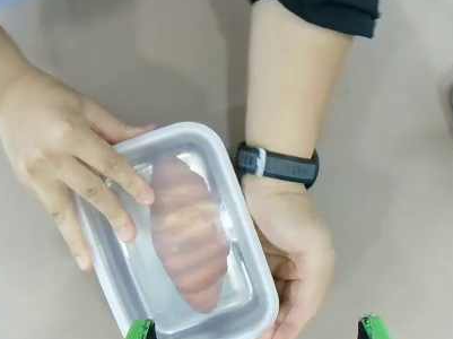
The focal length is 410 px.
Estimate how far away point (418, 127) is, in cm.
40.9
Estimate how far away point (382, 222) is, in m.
0.407
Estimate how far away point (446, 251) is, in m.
0.419
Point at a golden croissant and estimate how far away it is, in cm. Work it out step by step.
Position in the image: (189, 237)
Opposite edges: (167, 157), (209, 311)
Size in pixels = sqrt((209 - 167)^2 + (311 - 157)^2) = 160 px
True size ≈ 14.6 cm
Distance = focal length * true size / size in pixels = 410 * 14.6 / 160 = 37.4 cm
